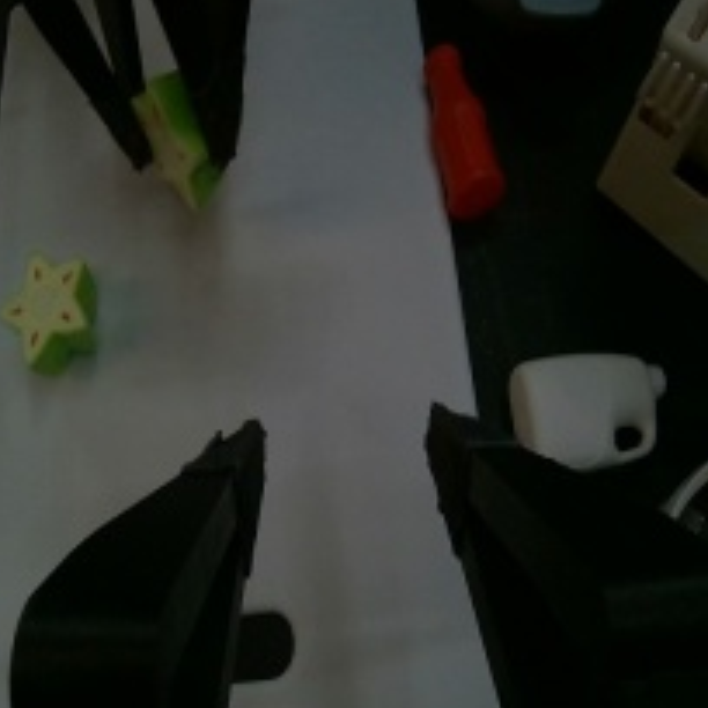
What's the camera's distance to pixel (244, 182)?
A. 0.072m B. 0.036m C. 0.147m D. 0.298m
D. 0.298m
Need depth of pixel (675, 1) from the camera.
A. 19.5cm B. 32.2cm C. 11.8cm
B. 32.2cm
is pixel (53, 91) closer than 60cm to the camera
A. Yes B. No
A. Yes
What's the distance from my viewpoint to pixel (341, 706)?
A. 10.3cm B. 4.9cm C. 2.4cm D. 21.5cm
D. 21.5cm
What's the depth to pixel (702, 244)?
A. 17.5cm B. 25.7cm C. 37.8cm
B. 25.7cm
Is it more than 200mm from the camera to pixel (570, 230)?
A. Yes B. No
A. Yes
